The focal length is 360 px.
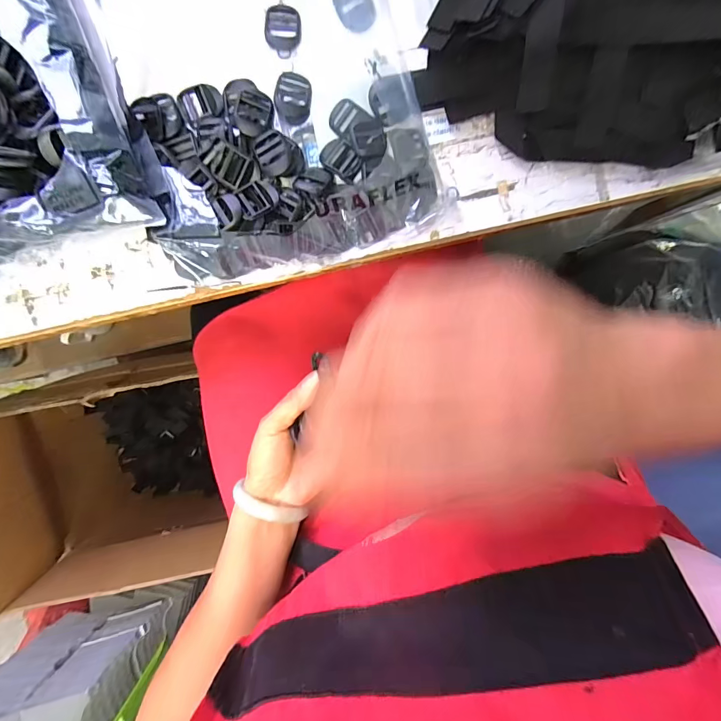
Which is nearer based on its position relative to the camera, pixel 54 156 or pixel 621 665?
pixel 621 665

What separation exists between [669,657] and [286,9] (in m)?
0.504

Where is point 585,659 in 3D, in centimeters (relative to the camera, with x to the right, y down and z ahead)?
(9.3, 12.4, 15.1)

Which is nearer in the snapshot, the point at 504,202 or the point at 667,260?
the point at 504,202

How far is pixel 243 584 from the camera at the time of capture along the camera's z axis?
0.299m

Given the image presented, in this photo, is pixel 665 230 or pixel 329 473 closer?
pixel 329 473

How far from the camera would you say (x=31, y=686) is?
0.612 metres

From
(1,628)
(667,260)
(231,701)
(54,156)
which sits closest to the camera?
(231,701)

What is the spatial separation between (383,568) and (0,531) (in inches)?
30.39

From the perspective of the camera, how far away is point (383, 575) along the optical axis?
22.0 centimetres

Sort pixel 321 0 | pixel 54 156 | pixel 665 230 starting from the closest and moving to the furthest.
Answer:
pixel 54 156
pixel 321 0
pixel 665 230

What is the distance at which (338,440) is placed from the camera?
337 mm

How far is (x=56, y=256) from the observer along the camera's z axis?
33.8cm

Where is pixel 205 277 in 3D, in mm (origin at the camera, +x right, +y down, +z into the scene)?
(-142, -76, 333)

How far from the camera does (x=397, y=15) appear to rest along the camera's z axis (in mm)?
322

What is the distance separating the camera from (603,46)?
0.942ft

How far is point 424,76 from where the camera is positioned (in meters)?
0.330

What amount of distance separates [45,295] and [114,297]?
0.207ft

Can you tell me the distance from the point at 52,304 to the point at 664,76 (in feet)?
1.854

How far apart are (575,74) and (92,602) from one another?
46.35 inches

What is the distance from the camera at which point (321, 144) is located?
33.9cm

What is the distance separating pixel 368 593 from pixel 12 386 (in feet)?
3.903

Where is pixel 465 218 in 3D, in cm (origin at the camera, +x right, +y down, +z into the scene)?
(10.1, -13.6, 34.8)
